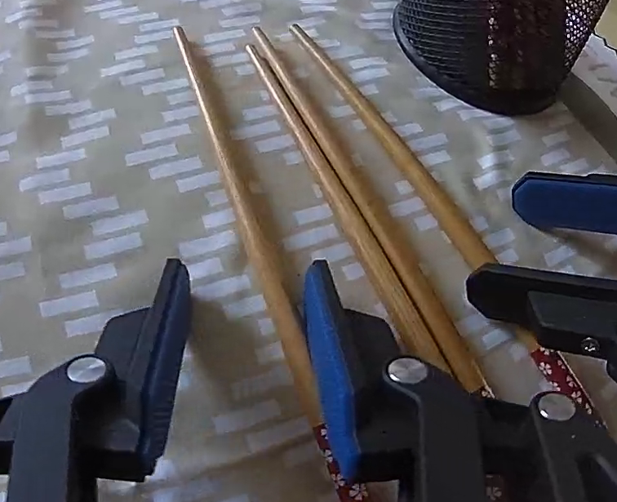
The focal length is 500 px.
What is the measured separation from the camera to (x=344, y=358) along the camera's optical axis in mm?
89

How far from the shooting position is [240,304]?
0.437ft

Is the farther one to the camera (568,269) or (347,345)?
(568,269)

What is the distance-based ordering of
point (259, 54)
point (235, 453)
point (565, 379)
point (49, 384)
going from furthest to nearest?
1. point (259, 54)
2. point (565, 379)
3. point (235, 453)
4. point (49, 384)

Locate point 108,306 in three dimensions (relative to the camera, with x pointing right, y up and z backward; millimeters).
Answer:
(-52, -16, -126)

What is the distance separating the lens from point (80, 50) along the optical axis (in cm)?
16.5

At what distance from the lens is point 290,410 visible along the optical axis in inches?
4.81

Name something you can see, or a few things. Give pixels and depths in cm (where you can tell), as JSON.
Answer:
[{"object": "black mesh holder", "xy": [512, 5]}, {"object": "patterned tablecloth", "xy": [46, 127], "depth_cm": 14.6}]

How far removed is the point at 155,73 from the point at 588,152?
17.4cm

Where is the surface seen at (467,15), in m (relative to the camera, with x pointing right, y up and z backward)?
(0.059, 0.080, -0.159)

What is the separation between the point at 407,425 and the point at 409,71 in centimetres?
14.8

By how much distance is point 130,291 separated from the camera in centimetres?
12.9

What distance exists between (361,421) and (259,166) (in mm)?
96

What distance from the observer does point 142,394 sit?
7.9 centimetres

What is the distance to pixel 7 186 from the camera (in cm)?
13.4

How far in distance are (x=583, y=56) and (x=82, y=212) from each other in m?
0.24

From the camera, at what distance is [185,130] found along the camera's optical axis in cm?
15.6

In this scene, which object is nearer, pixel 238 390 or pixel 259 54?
pixel 238 390
